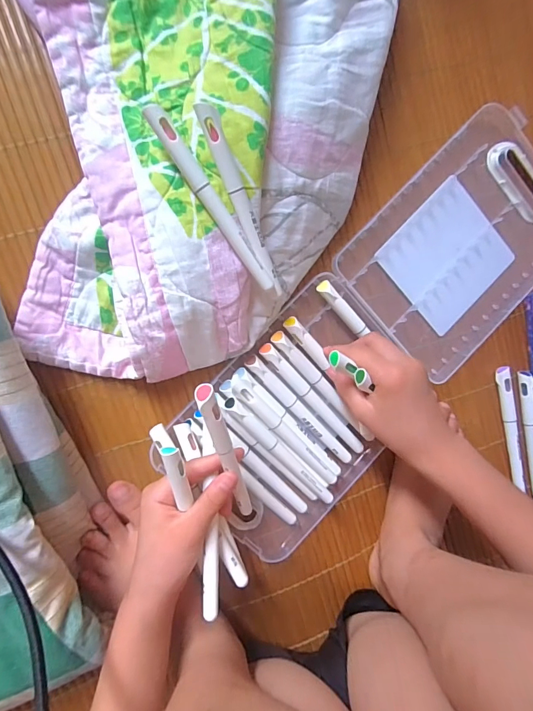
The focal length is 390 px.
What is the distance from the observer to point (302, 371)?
13.04 inches

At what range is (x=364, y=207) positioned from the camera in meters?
0.346

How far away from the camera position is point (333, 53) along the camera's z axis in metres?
0.279

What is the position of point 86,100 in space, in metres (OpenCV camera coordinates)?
(-0.120, -0.170, 0.260)

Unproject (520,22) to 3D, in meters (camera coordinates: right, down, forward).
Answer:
(0.236, -0.310, 0.363)

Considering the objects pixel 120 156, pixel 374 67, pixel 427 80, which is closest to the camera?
pixel 120 156

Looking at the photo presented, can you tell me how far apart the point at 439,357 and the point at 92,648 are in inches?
14.35

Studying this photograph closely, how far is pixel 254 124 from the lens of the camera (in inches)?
10.06

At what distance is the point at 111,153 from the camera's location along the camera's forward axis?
0.259 meters

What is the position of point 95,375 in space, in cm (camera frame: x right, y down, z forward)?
(-13.6, 1.6, 31.1)

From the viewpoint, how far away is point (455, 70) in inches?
13.96

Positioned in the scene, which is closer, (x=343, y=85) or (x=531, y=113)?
(x=343, y=85)

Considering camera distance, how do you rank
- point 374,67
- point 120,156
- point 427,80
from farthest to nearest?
point 427,80
point 374,67
point 120,156

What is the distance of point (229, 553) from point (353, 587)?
16.5 cm

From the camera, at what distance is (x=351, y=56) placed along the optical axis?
28.4 cm

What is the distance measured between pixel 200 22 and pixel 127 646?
1.320 ft

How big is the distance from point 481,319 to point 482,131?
0.173m

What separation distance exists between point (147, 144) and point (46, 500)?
0.814 feet

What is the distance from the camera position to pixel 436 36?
34.7 centimetres

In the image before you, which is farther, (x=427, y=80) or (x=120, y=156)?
(x=427, y=80)

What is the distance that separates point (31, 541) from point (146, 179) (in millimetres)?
240

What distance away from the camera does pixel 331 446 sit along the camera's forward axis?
34.8 centimetres

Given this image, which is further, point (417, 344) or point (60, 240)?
point (417, 344)
